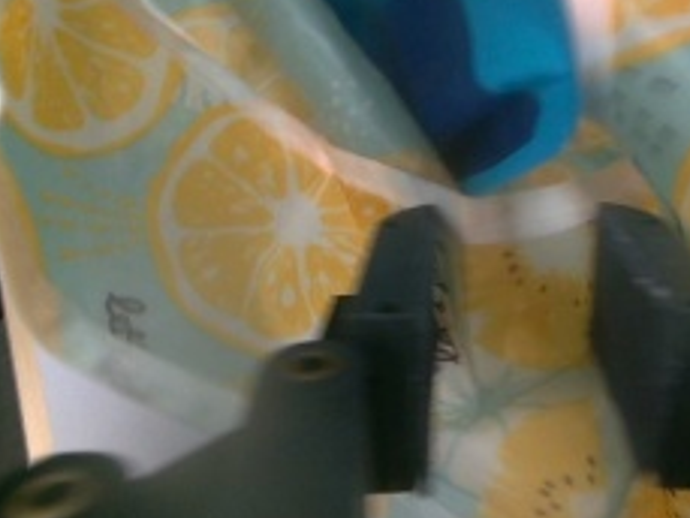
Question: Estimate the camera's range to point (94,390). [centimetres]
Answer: 32cm

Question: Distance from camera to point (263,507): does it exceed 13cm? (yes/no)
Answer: no

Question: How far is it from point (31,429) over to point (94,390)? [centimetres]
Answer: 4cm

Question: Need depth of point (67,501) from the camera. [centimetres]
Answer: 6cm

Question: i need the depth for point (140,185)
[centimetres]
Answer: 13cm

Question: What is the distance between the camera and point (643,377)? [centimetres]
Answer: 7cm

